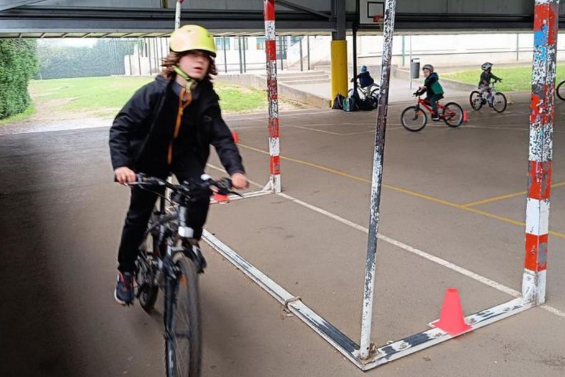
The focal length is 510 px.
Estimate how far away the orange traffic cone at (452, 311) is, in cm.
301.2
